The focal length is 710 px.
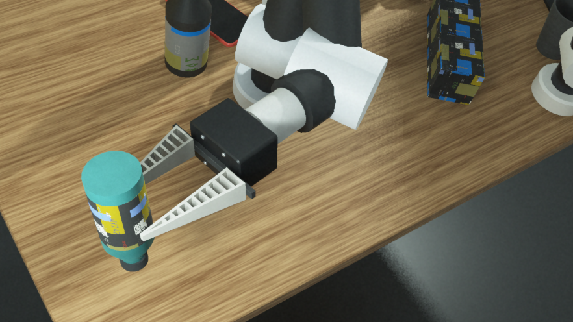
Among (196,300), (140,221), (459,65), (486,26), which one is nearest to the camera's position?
(140,221)

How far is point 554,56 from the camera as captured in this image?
1253 millimetres

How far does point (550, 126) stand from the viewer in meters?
1.170

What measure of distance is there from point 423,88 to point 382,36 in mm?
127

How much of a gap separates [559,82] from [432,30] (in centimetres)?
22.4

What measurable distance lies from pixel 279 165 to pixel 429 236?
110.5 cm

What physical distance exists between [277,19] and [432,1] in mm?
398

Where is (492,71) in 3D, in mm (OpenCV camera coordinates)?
(353, -154, 1223)

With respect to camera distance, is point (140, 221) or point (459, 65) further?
point (459, 65)

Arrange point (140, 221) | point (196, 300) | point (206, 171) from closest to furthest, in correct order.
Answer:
point (140, 221) → point (196, 300) → point (206, 171)

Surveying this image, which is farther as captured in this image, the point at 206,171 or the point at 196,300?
the point at 206,171

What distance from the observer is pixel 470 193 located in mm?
1072

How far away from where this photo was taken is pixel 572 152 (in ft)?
7.567

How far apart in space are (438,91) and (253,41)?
33.4 cm

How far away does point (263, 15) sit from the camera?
1.008 m

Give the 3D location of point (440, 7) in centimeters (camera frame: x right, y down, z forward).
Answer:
(25.7, -25.7, 119.1)

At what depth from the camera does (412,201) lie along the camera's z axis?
104.6cm

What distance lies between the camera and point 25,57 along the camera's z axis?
1.089 meters

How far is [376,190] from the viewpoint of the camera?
1047mm

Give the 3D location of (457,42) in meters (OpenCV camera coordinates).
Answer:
(0.276, -0.191, 1.148)

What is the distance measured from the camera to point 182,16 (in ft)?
3.327

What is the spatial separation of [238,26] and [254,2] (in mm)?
76
